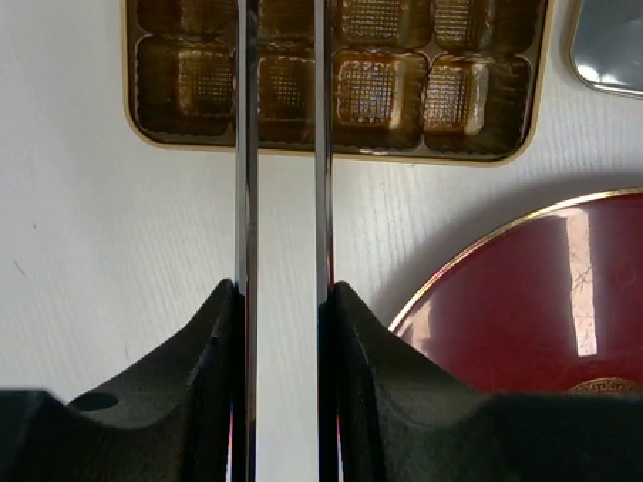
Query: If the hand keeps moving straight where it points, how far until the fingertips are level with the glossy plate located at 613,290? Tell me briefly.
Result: Something like 8.6 centimetres.
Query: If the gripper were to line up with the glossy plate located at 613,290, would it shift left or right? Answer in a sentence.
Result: For the glossy plate located at 613,290, it's right.
